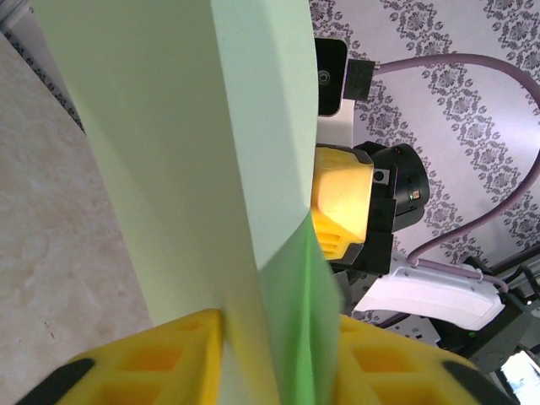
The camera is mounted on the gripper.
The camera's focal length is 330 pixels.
Tell me which of the surface at (18, 299) and the surface at (146, 318) sits nearer to the lens. Format: JSON

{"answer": "surface at (18, 299)"}

Tell me which of the surface at (310, 326) and the surface at (409, 22) sits nearer to the lens. Format: JSON

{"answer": "surface at (310, 326)"}

Tell me which of the surface at (323, 24) and the surface at (476, 128) sits nearer to the lens. Format: JSON

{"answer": "surface at (323, 24)"}

Tell me the distance from the camera to the surface at (470, 308). In centimetres, please. Format: JSON

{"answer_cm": 36.1}

Distance between the surface at (323, 24) and the surface at (310, 326) please
In centimetres, please. Format: JSON

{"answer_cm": 55.5}

Distance from the surface at (409, 22) to the surface at (470, 308), in centimetres? Format: JSON

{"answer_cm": 44.0}

